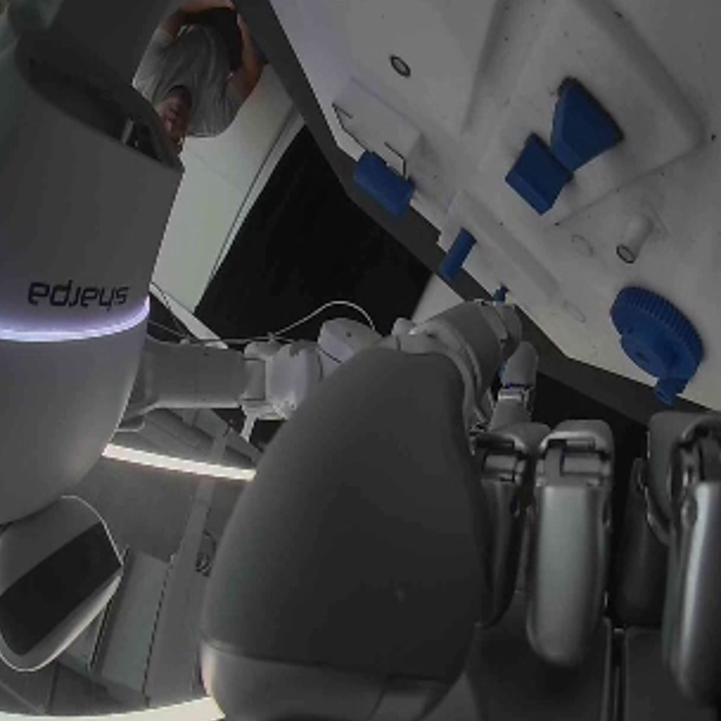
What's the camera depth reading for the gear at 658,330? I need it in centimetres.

Approximately 12.2 centimetres.

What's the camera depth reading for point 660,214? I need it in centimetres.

Approximately 8.5 centimetres.

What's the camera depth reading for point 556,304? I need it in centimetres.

Approximately 26.2 centimetres.

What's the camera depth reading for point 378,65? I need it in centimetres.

Approximately 15.3 centimetres.

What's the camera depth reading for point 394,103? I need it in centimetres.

Approximately 19.8 centimetres.

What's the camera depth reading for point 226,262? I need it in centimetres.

Approximately 153.9 centimetres.

